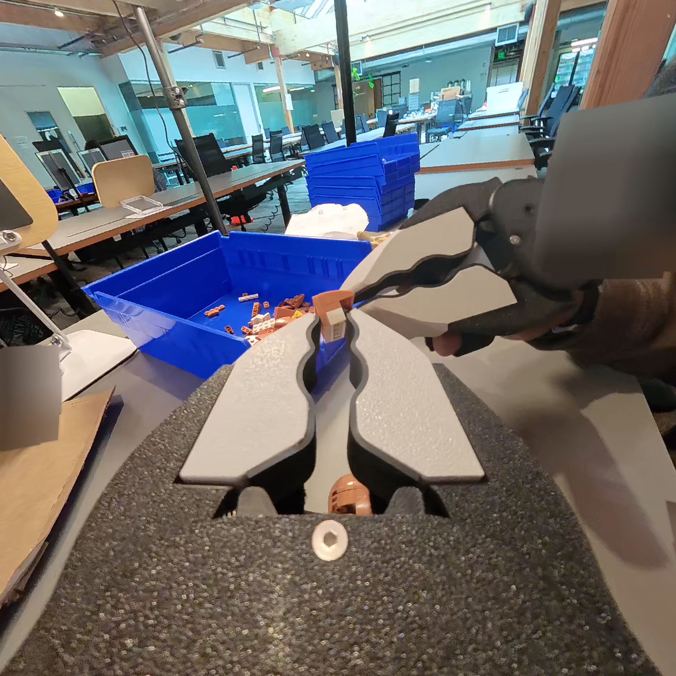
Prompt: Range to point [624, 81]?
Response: roughly 110.8 cm

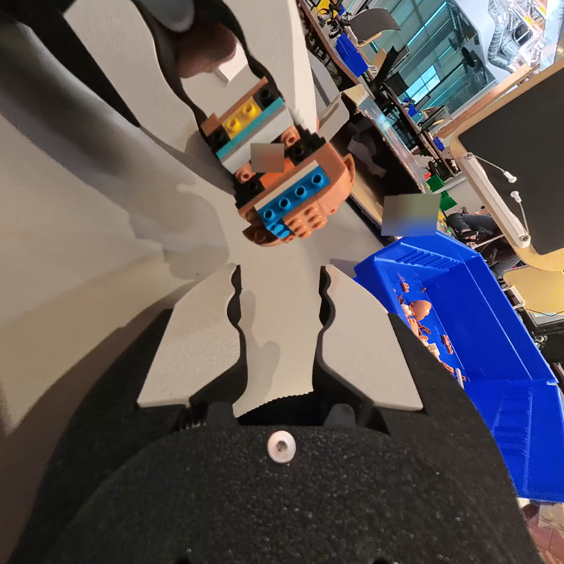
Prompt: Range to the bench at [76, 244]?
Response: roughly 12.5 cm

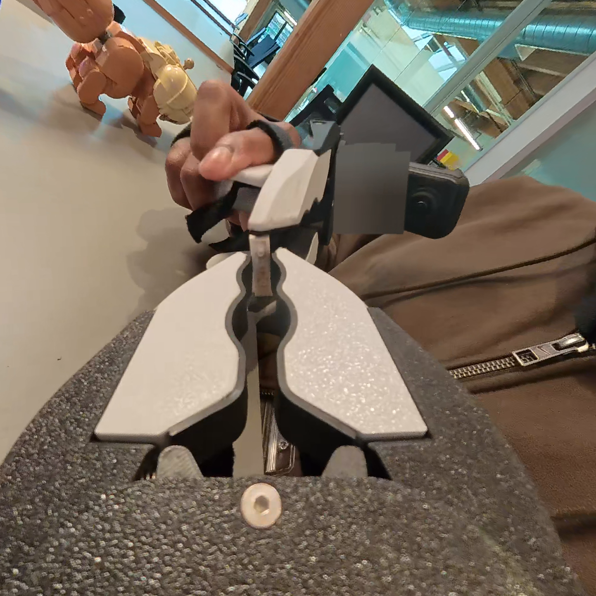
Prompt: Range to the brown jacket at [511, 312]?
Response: roughly 23.8 cm

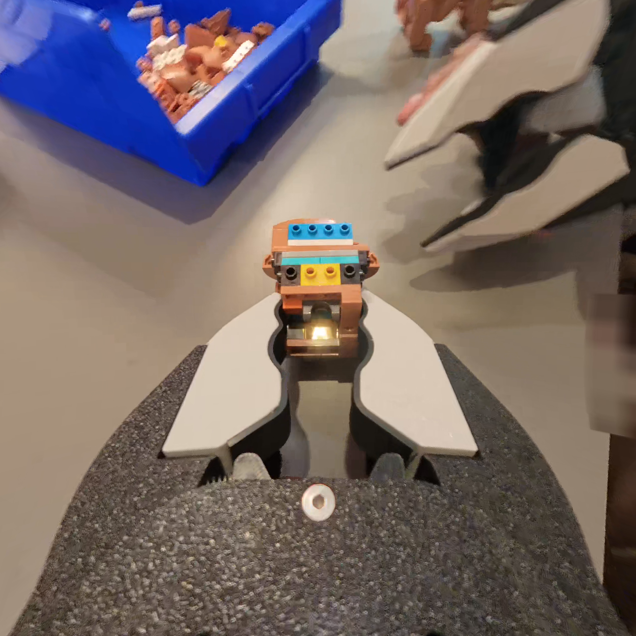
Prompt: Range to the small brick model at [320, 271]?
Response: roughly 11.1 cm

